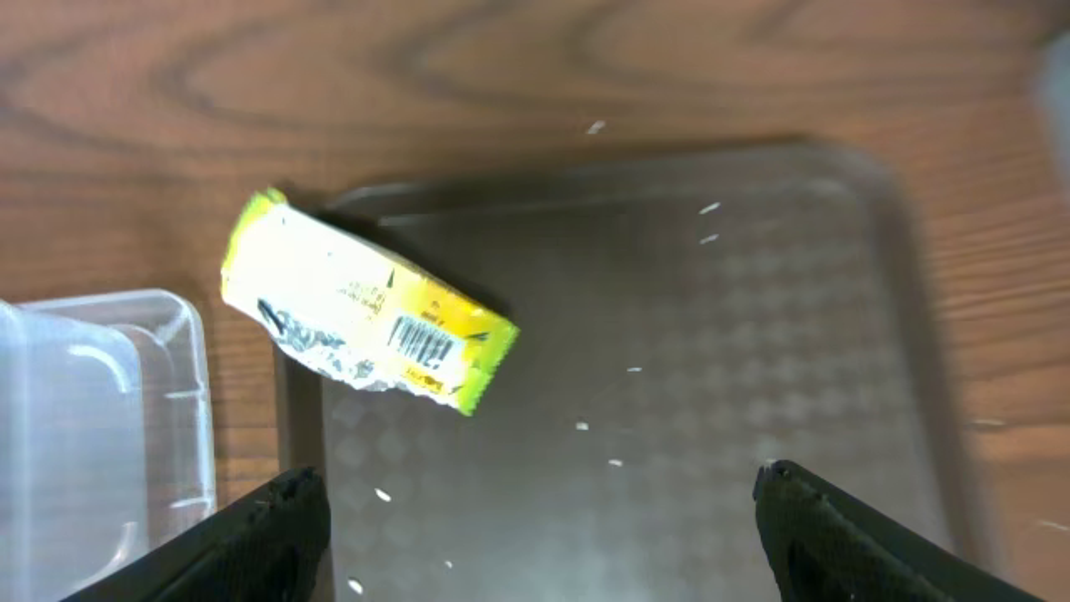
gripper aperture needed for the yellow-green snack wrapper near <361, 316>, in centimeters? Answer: 5.8 centimeters
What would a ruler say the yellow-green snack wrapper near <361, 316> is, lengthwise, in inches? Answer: 5.0 inches
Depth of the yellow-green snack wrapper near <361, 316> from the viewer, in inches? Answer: 8.8 inches
